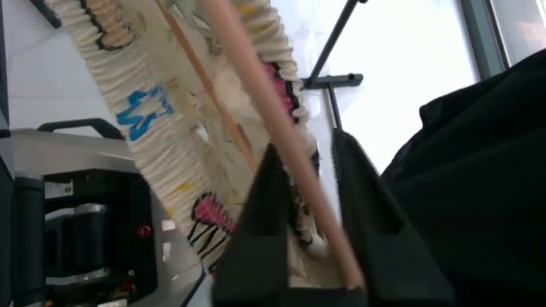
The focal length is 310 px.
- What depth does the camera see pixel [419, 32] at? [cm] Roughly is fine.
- The depth of pixel [419, 32] is 138 cm.
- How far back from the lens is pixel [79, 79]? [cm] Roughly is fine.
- Measured from the camera, pixel [79, 79] is 106 cm away.
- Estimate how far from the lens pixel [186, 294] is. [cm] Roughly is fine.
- From the lens, pixel [186, 294] is about 72 cm away.
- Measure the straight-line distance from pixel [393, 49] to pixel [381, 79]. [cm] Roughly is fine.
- A string stretched from pixel [393, 49] to pixel [381, 79] would measure 17 cm.
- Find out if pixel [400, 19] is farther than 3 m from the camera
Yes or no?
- No
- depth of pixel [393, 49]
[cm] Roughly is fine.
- Relative to the camera, pixel [393, 49] sits at a depth of 134 cm.
